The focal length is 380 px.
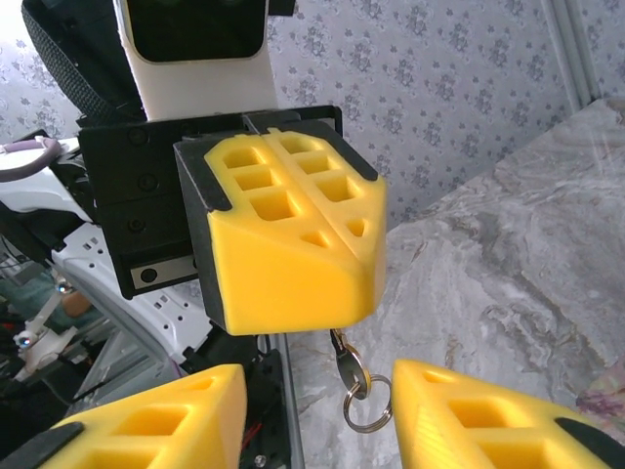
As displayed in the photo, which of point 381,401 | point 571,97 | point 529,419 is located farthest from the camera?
point 571,97

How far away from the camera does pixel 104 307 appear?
17.78 inches

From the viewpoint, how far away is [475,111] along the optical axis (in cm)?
74.6

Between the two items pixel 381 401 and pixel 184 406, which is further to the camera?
pixel 381 401

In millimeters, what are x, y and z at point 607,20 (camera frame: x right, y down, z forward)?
(496, -362, 639)

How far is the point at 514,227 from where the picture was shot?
21.57 inches

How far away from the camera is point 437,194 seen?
79.7cm

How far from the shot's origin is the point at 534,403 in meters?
0.068

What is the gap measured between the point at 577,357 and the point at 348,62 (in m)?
0.564

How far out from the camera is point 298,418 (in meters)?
0.484

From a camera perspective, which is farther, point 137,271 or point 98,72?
point 98,72

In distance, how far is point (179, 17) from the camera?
4.57 inches

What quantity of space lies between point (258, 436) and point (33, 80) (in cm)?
64.9

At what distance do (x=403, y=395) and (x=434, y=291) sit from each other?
1.570 feet

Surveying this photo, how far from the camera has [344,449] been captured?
413 millimetres

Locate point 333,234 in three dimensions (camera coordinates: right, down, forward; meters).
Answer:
(0.004, 0.000, 0.087)

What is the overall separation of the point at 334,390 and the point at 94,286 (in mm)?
316
